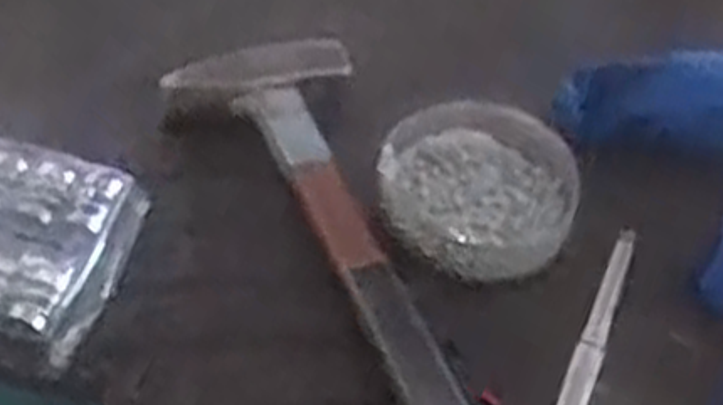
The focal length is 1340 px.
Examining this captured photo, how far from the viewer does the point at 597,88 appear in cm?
93.0

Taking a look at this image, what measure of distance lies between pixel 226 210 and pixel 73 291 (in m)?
0.119

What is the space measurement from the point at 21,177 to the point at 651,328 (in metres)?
0.394

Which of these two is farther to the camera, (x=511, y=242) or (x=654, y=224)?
(x=654, y=224)

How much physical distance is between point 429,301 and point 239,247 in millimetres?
121

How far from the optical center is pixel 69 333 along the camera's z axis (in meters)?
0.734

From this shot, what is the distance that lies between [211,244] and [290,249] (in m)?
0.048

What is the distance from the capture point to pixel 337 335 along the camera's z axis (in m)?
0.780

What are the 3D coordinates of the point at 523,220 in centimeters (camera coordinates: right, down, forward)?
(10.2, 1.2, 85.1)

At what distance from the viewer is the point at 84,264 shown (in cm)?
76.4

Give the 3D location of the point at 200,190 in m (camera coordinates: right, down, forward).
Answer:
(-0.100, -0.007, 0.835)

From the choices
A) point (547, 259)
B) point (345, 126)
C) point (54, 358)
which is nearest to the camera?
point (54, 358)

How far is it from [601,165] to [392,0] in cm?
22.5

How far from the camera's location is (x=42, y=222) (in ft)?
2.567

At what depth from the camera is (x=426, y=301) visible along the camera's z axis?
0.786 m

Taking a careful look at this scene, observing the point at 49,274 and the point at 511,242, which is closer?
the point at 49,274

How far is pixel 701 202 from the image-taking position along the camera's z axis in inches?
36.87

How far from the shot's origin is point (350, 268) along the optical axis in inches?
31.30

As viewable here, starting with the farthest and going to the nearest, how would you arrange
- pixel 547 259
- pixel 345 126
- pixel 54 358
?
pixel 345 126, pixel 547 259, pixel 54 358

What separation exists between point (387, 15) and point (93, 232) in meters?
0.363

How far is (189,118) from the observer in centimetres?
87.8

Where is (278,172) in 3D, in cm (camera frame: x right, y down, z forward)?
(-5.2, -1.9, 83.7)

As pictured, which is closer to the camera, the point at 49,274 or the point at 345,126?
the point at 49,274
